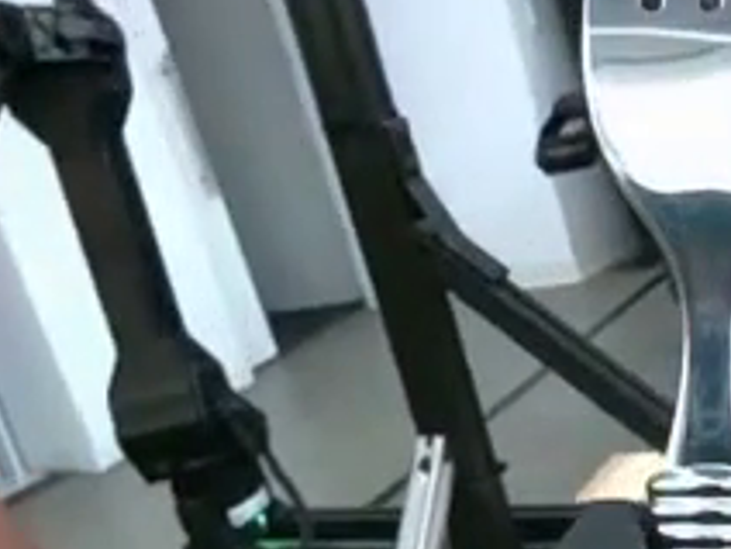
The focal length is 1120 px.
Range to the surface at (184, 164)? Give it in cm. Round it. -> About 450 centimetres
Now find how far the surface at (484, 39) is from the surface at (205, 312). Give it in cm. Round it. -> About 146 centimetres
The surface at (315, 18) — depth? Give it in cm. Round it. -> About 65 centimetres
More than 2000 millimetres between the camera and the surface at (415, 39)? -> Yes
